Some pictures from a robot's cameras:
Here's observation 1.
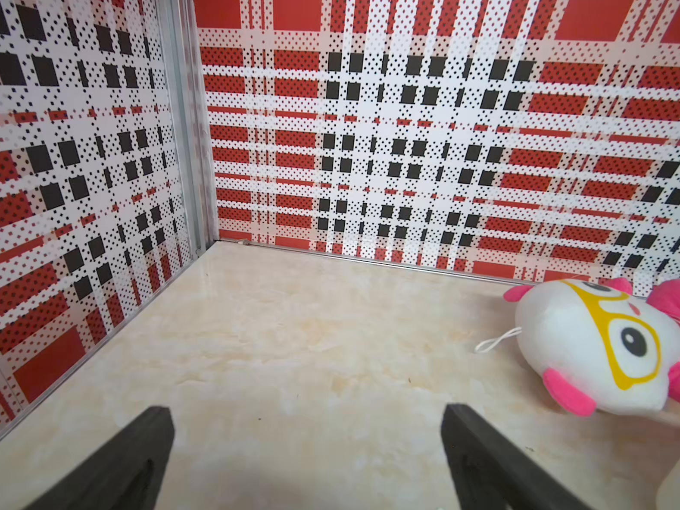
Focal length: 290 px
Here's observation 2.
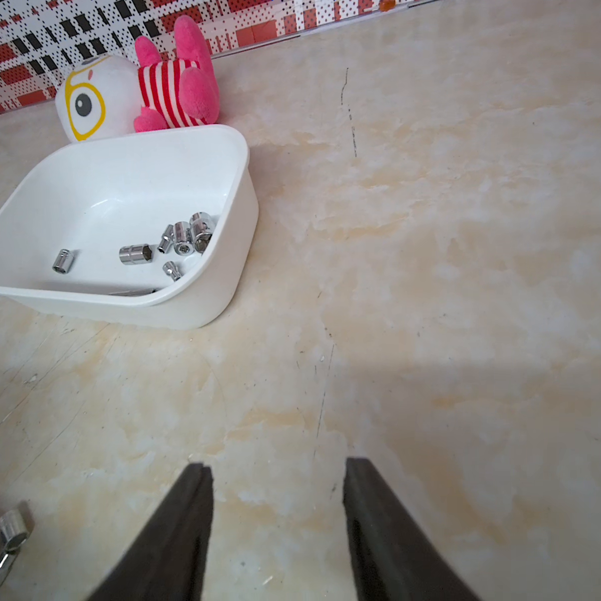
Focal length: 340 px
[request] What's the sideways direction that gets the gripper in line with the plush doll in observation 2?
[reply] left
